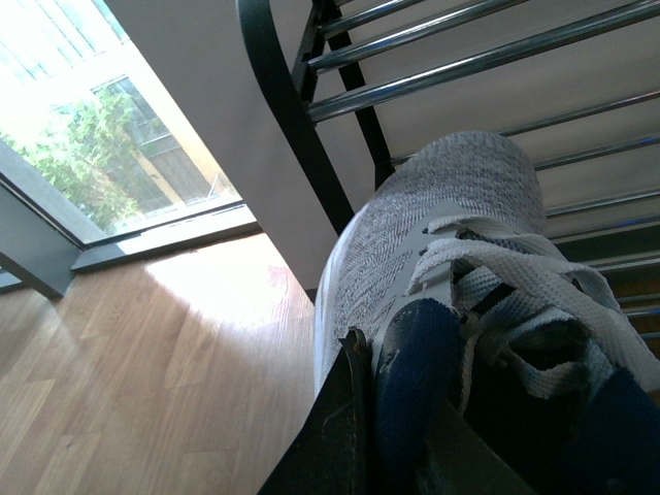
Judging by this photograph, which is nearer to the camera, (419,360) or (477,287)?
(419,360)

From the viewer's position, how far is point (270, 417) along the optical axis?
0.715m

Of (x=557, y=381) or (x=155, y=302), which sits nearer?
(x=557, y=381)

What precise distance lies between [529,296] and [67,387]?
43.82 inches

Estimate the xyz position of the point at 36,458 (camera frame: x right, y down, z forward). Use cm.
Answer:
(-59.0, 41.2, 82.1)

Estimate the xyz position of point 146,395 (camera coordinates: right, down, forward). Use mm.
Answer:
(-379, 294, 849)

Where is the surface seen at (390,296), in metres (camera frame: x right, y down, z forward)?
(0.015, 0.011, 0.103)

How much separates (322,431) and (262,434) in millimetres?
701

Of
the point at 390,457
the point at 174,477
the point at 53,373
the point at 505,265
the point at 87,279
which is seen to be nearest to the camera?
the point at 390,457

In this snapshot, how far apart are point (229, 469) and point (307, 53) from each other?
646 mm

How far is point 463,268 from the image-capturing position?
3.68 inches

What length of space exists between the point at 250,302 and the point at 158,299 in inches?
12.04

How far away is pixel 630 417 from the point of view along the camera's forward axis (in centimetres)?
7.6

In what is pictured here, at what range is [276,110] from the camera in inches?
9.22

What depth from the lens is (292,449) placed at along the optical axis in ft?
0.203

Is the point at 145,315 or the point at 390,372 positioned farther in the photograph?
the point at 145,315

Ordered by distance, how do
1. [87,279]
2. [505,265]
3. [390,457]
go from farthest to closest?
1. [87,279]
2. [505,265]
3. [390,457]

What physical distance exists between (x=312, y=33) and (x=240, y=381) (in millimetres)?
653

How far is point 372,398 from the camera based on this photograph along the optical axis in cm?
7.1

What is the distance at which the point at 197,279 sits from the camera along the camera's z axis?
42.71 inches

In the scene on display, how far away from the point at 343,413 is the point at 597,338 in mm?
57

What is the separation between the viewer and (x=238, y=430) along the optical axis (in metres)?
0.712

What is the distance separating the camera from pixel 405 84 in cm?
22.0
